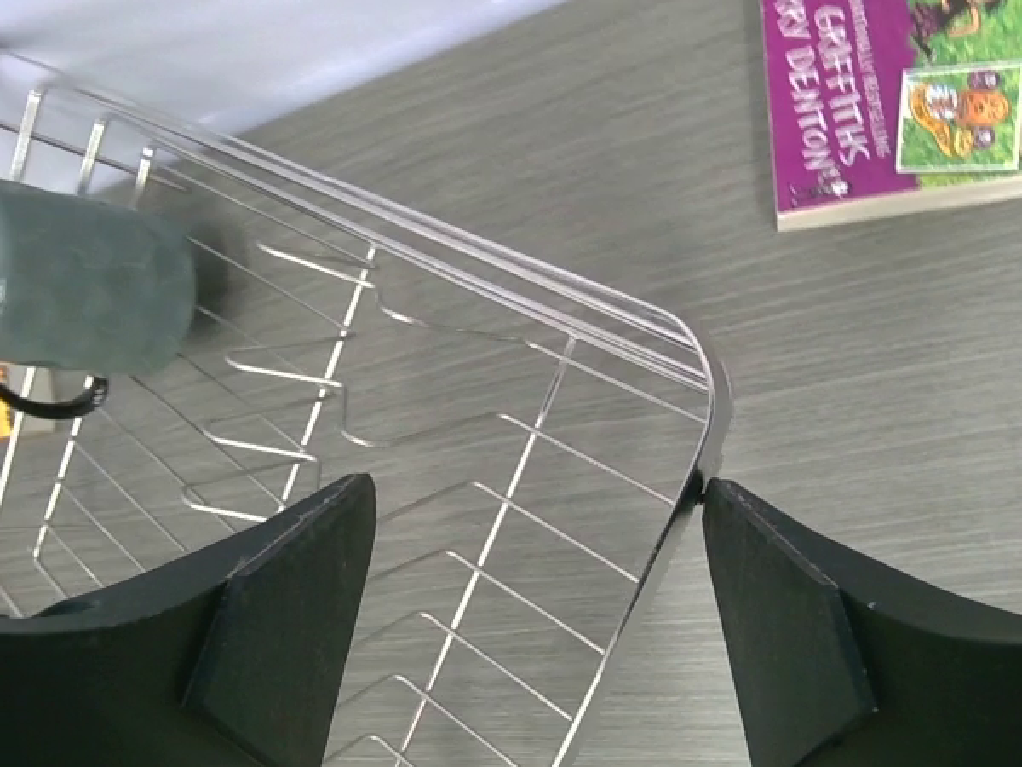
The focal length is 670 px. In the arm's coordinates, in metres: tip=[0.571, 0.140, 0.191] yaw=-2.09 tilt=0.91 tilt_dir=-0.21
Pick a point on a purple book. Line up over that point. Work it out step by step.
Purple book: pixel (910, 106)
Where the gripper would land: (678, 441)
Gap right in the image: about 0.091 m
Gap up in the image: about 0.128 m
Image right, in the arm's axes = (cos(yaw), sin(yaw)) = (cos(-2.09), sin(-2.09)) = (-0.496, -0.868)
Image up, in the arm's axes = (-sin(yaw), cos(yaw)) = (0.868, -0.496)
Move = gap right * image right + gap up * image up = 0.091 * (-0.496, -0.868) + 0.128 * (0.868, -0.496) = (0.066, -0.142) m
New position = tip + move = (0.571, 0.140) + (0.066, -0.142) = (0.637, -0.002) m
Length of the move = sqrt(0.066^2 + (-0.142)^2) = 0.157 m
Lined up before the move (within 0.02 m)? 0.157 >= 0.02, so no
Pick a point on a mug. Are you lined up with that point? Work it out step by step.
Mug: pixel (96, 273)
Where the gripper would land: (678, 441)
Gap right in the image: about -0.237 m
Gap up in the image: about 0.073 m
Image right, in the arm's axes = (cos(yaw), sin(yaw)) = (cos(-2.09), sin(-2.09)) = (-0.496, -0.868)
Image up, in the arm's axes = (-sin(yaw), cos(yaw)) = (0.868, -0.496)
Move = gap right * image right + gap up * image up = -0.237 * (-0.496, -0.868) + 0.073 * (0.868, -0.496) = (0.181, 0.170) m
New position = tip + move = (0.571, 0.140) + (0.181, 0.170) = (0.752, 0.310) m
Length of the move = sqrt(0.181^2 + 0.170^2) = 0.248 m
Lined up (within 0.02 m)? 0.248 >= 0.02, so no
